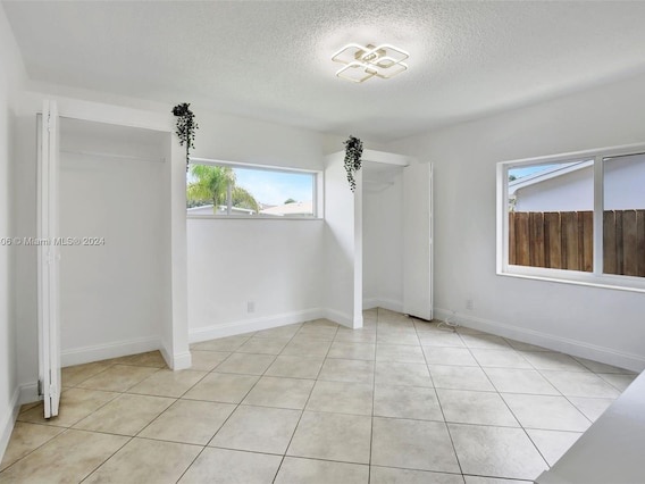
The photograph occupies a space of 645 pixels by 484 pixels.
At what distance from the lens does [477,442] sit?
2.08 m

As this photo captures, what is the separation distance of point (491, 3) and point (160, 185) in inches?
124

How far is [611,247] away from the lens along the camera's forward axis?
3.37 metres

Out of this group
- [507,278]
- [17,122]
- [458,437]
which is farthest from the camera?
[507,278]

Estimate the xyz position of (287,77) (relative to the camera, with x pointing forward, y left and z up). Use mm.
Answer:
(3035, 300, 1420)

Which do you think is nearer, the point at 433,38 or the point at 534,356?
the point at 433,38

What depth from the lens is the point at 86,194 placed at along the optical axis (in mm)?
3268

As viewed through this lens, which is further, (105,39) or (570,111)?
(570,111)

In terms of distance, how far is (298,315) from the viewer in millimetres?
4602

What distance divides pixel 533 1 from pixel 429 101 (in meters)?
1.59

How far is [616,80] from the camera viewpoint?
3084mm

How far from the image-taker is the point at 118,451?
2.02m

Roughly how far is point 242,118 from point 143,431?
10.7 feet

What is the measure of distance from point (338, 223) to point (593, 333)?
2.87 m

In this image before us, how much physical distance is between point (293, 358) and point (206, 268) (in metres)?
1.40

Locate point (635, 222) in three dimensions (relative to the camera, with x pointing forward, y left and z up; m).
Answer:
(3.23, -2.88, 0.18)

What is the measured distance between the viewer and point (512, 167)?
4086 mm

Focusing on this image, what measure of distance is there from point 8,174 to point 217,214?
1892 mm

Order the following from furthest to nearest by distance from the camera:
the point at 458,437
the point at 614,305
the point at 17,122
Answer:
the point at 614,305 → the point at 17,122 → the point at 458,437

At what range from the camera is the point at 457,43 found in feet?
8.15

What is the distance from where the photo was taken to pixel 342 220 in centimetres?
449

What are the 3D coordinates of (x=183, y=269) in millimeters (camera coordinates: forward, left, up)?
(3156, 1252, -250)
